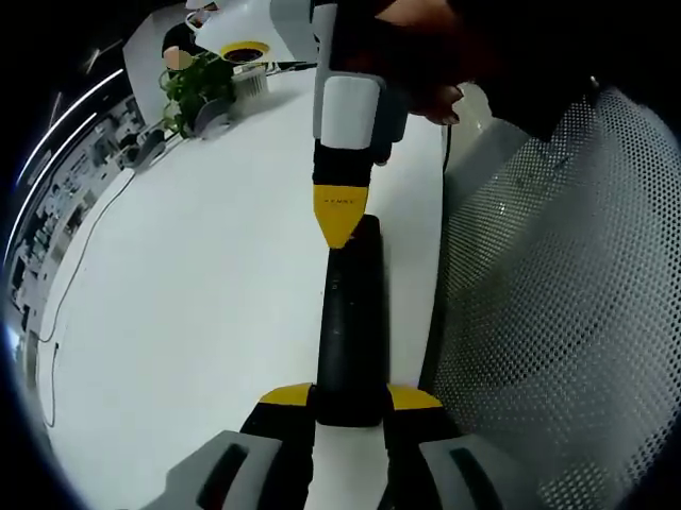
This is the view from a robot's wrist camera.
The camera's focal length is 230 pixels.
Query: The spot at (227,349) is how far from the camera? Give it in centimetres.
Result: about 13.8 centimetres
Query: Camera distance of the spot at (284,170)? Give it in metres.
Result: about 0.242 metres
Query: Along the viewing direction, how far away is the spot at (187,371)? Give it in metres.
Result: about 0.127 metres
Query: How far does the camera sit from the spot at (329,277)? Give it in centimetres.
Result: about 14.9 centimetres
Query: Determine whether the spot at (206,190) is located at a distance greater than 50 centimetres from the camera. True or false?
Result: false
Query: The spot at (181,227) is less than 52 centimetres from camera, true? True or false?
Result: true
